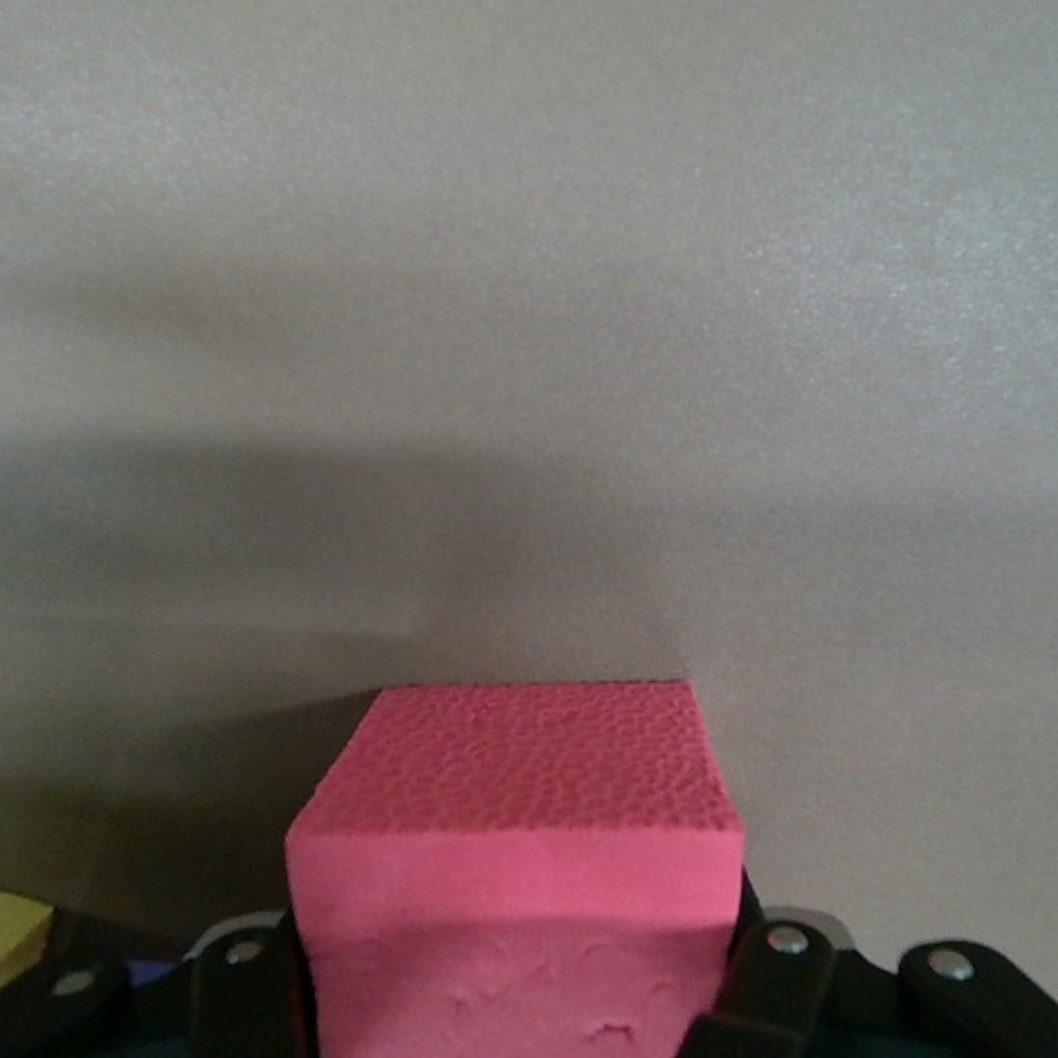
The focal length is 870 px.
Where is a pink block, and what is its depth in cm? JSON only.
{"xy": [515, 854], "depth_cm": 10.7}
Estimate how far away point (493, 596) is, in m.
0.160
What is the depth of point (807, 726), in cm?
16.9
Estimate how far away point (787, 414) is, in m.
0.158
